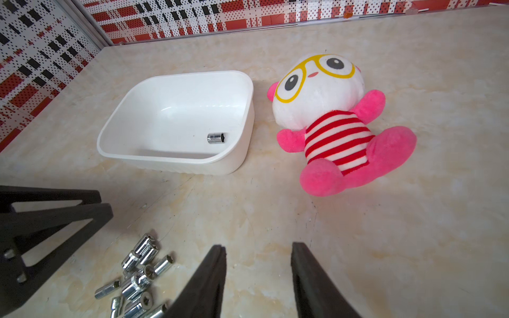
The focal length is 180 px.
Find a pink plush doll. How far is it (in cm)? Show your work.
Location: (324, 109)
Endpoints: (304, 59), (370, 181)
Apparent span = √((370 − 304)² + (181 − 59)²) = 139 px
Real span ≈ 16.5 cm
Depth = focal length × real span ÷ apparent span = 180 × 16.5 ÷ 139 = 21.4 cm
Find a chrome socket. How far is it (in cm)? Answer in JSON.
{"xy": [101, 292], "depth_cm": 22.5}
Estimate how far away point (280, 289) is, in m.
0.20
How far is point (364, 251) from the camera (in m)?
0.20
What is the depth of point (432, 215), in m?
0.20
